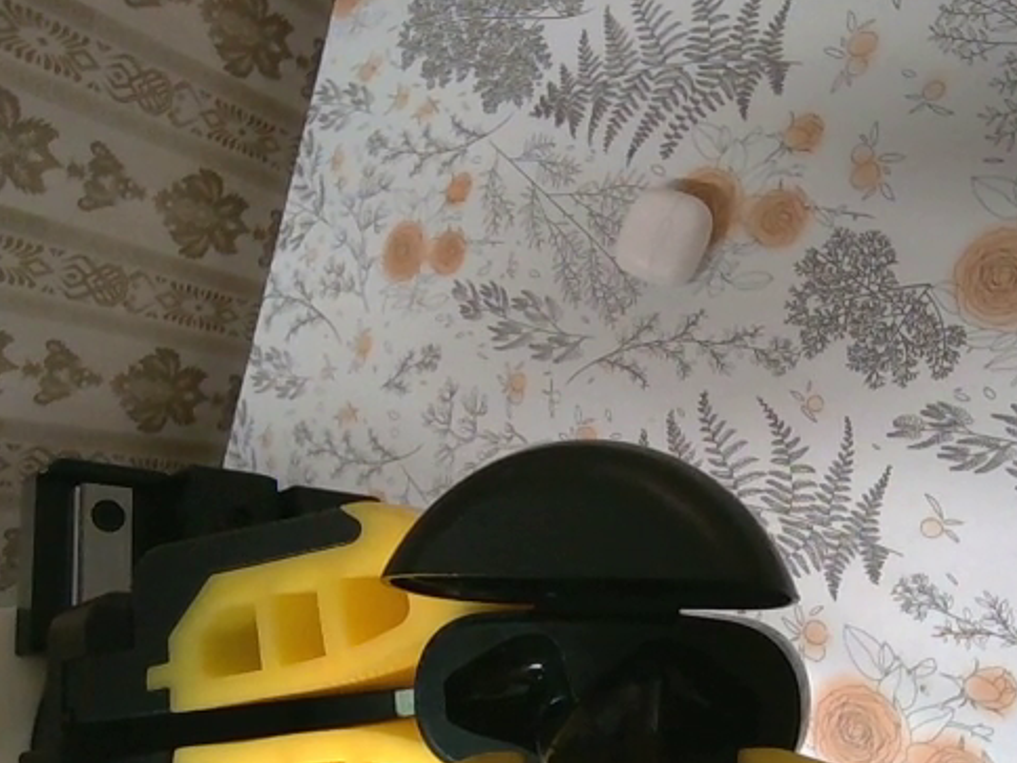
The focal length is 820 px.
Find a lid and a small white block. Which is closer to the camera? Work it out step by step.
Lid: pixel (562, 526), depth ~ 8.7 cm
Small white block: pixel (669, 223), depth ~ 38.9 cm
Compare the depths: 8.7 < 38.9
Answer: lid
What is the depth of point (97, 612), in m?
0.126
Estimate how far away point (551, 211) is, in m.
0.458
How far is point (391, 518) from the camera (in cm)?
12.0
